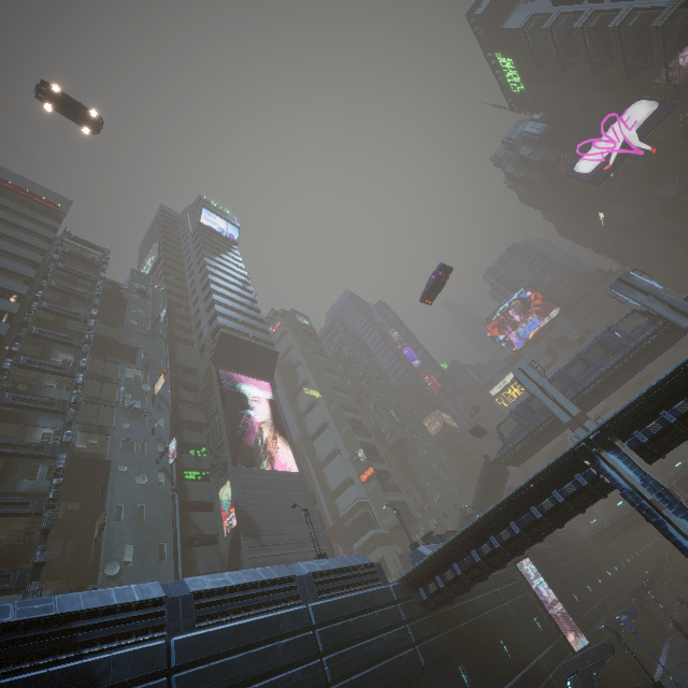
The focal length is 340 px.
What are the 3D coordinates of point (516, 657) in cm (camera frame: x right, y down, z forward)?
(1093, 1986, 2180)

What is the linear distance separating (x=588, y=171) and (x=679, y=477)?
48123 millimetres

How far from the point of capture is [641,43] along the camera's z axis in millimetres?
47719

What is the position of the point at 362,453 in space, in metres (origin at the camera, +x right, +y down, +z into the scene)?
(3.36, 19.48, 61.41)

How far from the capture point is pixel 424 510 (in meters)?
69.4

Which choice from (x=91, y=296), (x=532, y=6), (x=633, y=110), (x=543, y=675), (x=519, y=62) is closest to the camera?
(x=543, y=675)

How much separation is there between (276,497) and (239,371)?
704 inches

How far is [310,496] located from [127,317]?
30.1 m

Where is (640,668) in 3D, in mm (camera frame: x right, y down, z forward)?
(25344, 27736, 29438)

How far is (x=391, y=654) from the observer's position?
16.1 metres

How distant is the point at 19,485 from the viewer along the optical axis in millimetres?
22422

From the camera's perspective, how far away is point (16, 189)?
1587 inches

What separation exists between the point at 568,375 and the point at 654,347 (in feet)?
26.9

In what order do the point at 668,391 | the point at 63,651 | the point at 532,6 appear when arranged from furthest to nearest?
the point at 532,6
the point at 668,391
the point at 63,651

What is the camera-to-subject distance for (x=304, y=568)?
17.4m

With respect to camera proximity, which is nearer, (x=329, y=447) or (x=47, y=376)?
(x=47, y=376)

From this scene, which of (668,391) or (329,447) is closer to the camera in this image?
(668,391)

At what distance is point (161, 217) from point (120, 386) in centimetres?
5636

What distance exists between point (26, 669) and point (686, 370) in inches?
988

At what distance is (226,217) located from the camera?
247 ft

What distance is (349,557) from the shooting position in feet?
66.1

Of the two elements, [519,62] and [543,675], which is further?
[519,62]

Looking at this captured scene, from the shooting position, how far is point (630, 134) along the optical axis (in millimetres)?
53344
